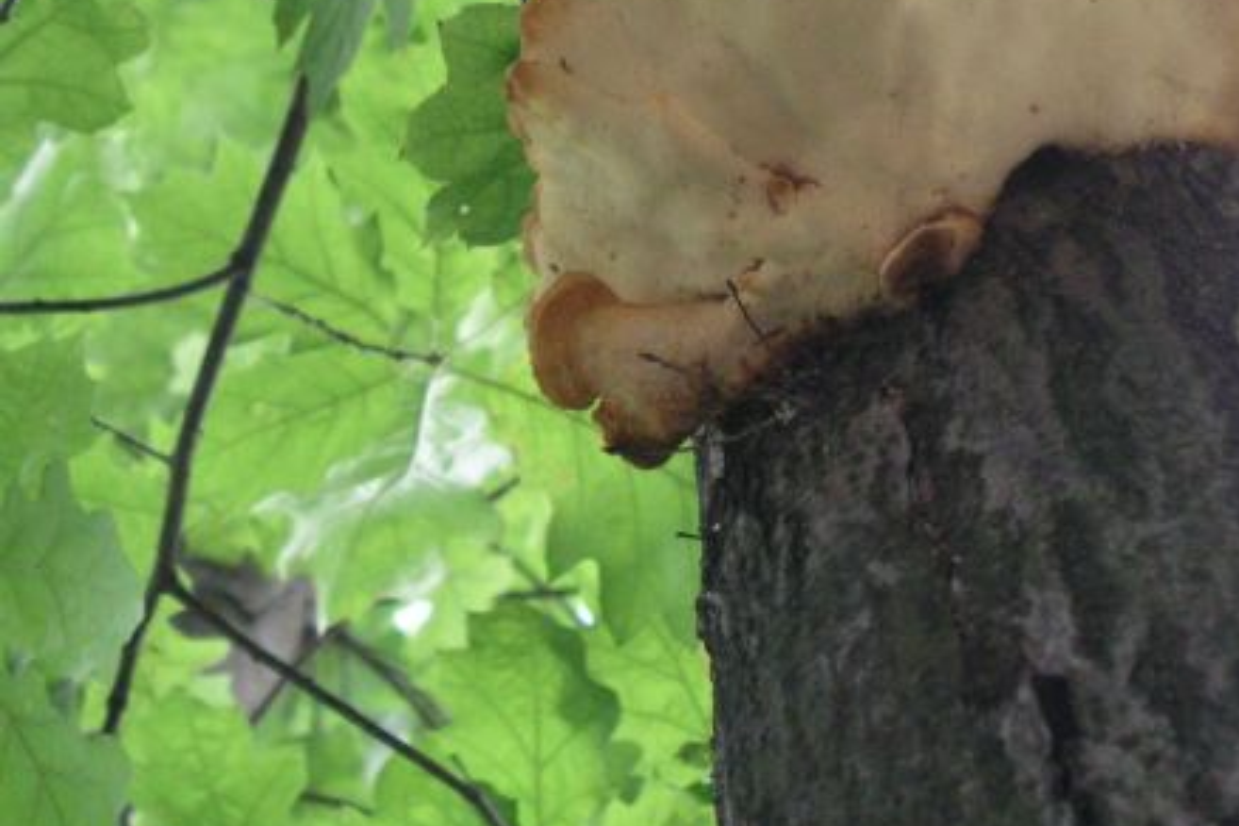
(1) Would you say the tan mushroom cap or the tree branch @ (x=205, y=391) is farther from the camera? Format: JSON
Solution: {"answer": "tree branch"}
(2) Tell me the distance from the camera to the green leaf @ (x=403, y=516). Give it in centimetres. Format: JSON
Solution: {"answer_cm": 118.1}
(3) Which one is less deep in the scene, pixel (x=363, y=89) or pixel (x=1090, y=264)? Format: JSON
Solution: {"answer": "pixel (x=1090, y=264)"}
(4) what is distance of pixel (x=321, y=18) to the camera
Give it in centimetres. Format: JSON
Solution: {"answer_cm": 88.1}
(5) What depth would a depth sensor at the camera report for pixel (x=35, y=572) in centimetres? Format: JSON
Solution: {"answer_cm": 102.5}
